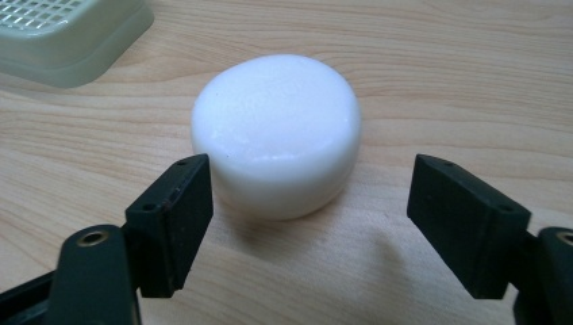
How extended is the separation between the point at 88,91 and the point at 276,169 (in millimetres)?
141

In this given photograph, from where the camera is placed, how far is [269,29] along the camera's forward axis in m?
0.194

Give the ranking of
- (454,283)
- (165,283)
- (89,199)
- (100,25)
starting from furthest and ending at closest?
(100,25), (89,199), (454,283), (165,283)

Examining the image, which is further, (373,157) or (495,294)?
(373,157)

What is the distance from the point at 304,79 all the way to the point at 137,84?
0.111 m

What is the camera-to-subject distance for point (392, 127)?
0.145m

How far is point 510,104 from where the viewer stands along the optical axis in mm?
149

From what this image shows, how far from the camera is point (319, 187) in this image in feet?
0.338

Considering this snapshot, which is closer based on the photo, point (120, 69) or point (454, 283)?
point (454, 283)

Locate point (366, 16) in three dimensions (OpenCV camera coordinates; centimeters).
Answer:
(5.4, -9.7, 19.6)

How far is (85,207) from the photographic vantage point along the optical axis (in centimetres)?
12.9

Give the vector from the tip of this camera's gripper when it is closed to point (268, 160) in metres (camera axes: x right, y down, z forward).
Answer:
(-0.015, -0.007, -0.015)

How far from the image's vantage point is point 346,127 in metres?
0.103

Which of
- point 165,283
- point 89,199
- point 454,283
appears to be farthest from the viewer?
point 89,199

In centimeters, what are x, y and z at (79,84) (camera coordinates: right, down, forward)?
(-12.2, -4.6, 17.2)

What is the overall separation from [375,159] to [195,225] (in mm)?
90

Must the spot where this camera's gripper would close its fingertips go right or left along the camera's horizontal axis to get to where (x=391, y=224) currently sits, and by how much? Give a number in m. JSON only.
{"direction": "right", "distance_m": 0.034}

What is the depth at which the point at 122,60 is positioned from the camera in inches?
7.25

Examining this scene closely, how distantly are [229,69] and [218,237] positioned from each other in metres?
0.069

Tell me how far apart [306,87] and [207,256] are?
0.076 meters

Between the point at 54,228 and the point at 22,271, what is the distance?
18mm

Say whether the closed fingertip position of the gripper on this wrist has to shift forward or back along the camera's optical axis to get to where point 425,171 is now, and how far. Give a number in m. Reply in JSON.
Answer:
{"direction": "back", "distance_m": 0.026}

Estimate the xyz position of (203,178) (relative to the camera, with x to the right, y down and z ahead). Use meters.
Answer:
(-0.023, 0.004, 0.083)

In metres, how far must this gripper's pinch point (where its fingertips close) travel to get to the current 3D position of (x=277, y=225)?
0.024

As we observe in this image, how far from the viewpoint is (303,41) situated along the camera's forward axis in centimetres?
18.5

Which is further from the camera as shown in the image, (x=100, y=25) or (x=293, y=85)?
(x=100, y=25)

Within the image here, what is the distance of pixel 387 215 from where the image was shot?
121 mm
